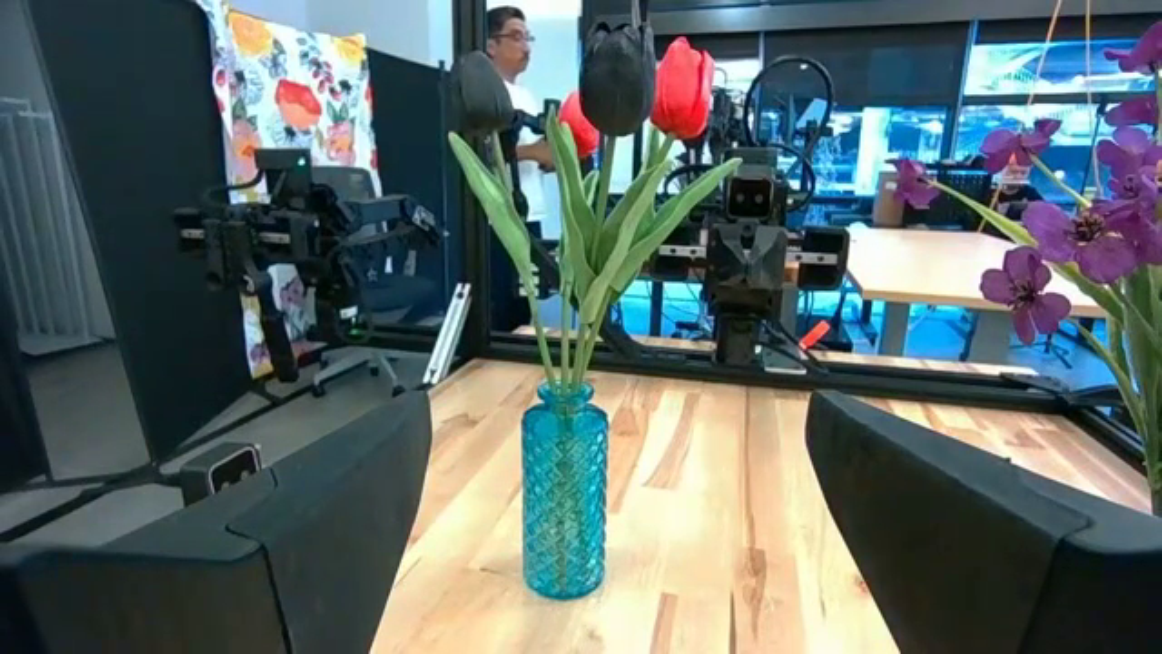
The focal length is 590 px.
(1) Does the near-black flower located at column 482, row 102 measure wider than 7 cm across?
Solution: Nope
(2) In three-dimensional space, how far apart are the near-black flower located at column 482, row 102 and the green leaf located at column 676, row 209? (Unit: centimetres) No need to be exact.
Solution: The distance is about 13 cm.
(3) Report the longest visible dimension of the near-black flower located at column 482, row 102. (Unit: centimetres) No need to be exact.
Solution: 5 cm or so.
